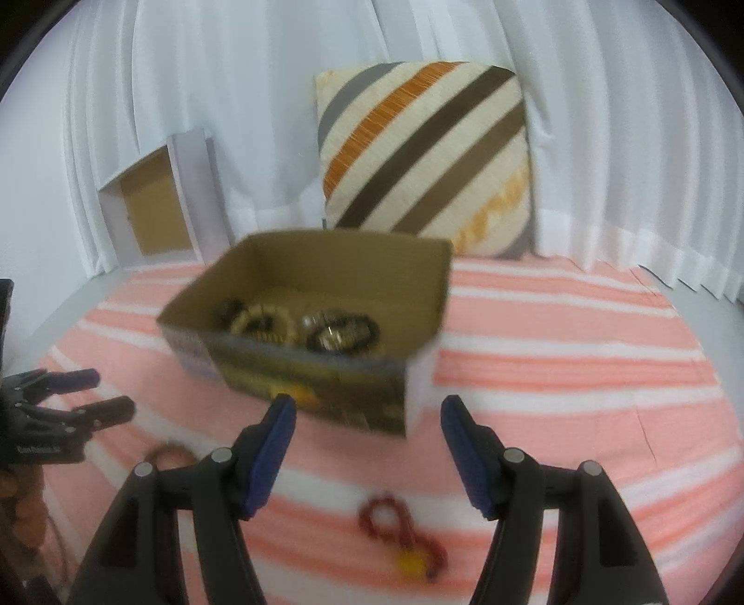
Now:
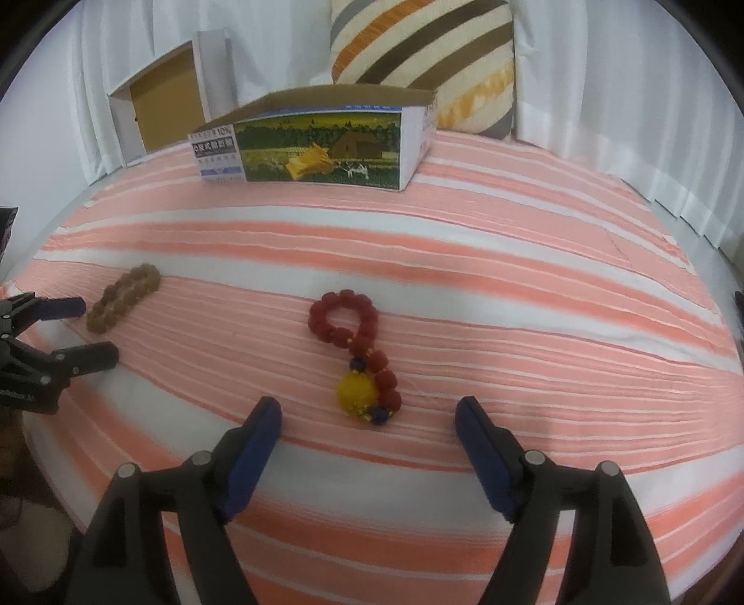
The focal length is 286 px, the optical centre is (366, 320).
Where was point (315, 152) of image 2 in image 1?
[301, 393]
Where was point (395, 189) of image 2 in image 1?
[402, 439]
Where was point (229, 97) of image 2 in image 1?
[215, 208]
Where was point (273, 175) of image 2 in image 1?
[258, 396]
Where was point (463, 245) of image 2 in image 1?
[472, 534]
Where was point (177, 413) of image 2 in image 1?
out of view
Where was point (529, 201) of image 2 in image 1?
[557, 407]
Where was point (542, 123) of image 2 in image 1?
[563, 228]
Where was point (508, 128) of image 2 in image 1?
[526, 243]
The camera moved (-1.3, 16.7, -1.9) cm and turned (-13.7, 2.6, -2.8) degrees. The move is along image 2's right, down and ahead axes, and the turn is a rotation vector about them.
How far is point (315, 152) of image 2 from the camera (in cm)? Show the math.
Match in image 1: (301, 393)
Lens distortion: too large to triangulate
Depth by eye ≈ 24.3 cm
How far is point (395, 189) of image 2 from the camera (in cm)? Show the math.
Match in image 1: (402, 439)
Lens distortion: too large to triangulate
Depth by eye ≈ 25.3 cm
